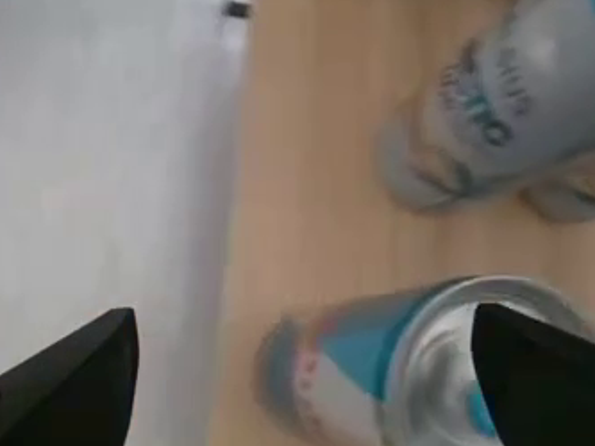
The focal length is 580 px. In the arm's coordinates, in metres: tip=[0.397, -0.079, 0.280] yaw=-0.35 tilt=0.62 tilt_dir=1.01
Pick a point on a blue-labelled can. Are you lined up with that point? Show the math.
Blue-labelled can: at (431, 404)
Going straight down, the gripper lands at: (224, 367)
Offset right in the image ≈ 0.029 m
Offset up in the image ≈ -0.012 m
Image right, in the arm's axes = (cos(yaw), sin(yaw)) = (cos(-0.35), sin(-0.35)) = (0.939, -0.343)
Image up, in the arm's axes = (-sin(yaw), cos(yaw)) = (0.343, 0.939)
Move = offset right · image right + offset up · image up = 0.029 · (0.939, -0.343) + (-0.012) · (0.343, 0.939) = (0.023, -0.021) m
New position = tip + move = (0.397, -0.079) + (0.023, -0.021) = (0.420, -0.100) m
Length of the move = √(0.023² + (-0.021)²) = 0.031 m
Lined up (within 0.02 m)? 0.031 ≥ 0.02, so no
